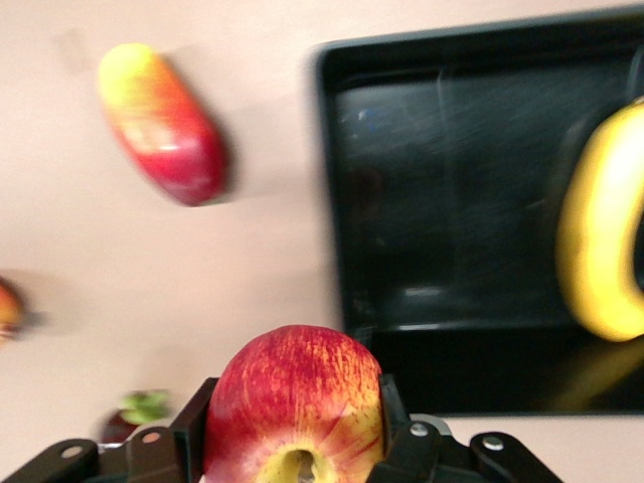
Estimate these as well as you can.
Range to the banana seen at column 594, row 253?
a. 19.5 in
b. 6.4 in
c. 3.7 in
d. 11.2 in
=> d. 11.2 in
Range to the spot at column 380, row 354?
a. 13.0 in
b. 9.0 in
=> a. 13.0 in
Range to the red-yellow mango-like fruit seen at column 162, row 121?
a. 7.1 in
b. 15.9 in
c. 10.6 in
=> c. 10.6 in
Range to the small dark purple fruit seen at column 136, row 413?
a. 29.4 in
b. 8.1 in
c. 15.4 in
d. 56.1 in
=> c. 15.4 in
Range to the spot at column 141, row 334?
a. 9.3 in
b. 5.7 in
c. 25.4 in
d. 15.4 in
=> d. 15.4 in
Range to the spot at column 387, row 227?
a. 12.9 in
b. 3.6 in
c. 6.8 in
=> a. 12.9 in
